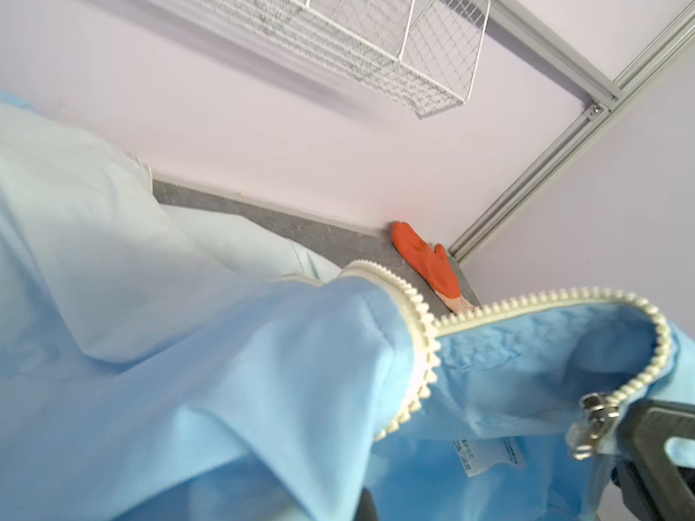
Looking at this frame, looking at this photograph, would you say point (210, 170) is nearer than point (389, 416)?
No

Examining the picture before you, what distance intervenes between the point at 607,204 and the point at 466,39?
0.390 meters

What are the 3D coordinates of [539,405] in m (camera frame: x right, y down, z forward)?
(0.078, 0.056, 0.188)

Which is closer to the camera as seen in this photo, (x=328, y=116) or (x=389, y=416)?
(x=389, y=416)

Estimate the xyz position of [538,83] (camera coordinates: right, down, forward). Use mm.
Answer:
(309, -270, 753)

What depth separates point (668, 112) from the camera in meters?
0.765

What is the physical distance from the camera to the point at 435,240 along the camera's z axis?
979mm

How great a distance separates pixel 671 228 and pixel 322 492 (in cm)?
84.5

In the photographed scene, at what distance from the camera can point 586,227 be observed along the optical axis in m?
0.835

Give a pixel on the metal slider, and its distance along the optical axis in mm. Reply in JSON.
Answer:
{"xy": [591, 425], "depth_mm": 168}

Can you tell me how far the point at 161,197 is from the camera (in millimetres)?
576

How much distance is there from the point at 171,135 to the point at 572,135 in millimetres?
702

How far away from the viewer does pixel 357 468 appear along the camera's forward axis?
3.19 inches

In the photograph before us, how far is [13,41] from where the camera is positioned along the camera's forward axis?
45.3cm

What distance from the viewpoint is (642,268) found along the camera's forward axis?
2.499 ft

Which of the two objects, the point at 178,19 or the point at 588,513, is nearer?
the point at 588,513

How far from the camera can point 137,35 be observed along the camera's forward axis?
494 mm
